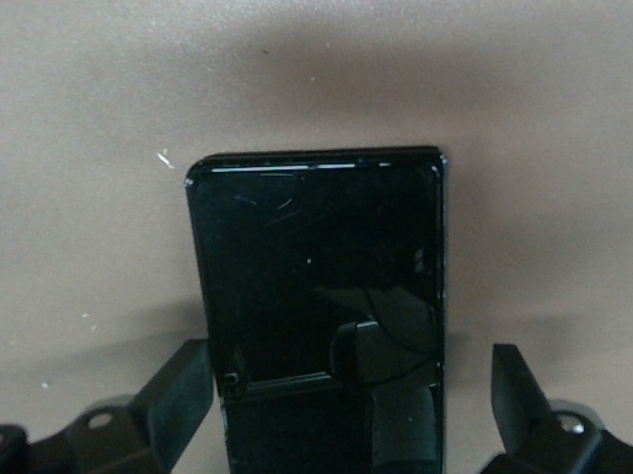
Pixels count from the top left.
1. How far does the phone at (x=318, y=290) lie from the point of view of this shot? A rough figure will do.
It's about 14 cm away.
2. Horizontal and vertical move so the jaws point at the phone at (x=318, y=290)? A rough figure will do.
Jog 1 cm left and 3 cm up.
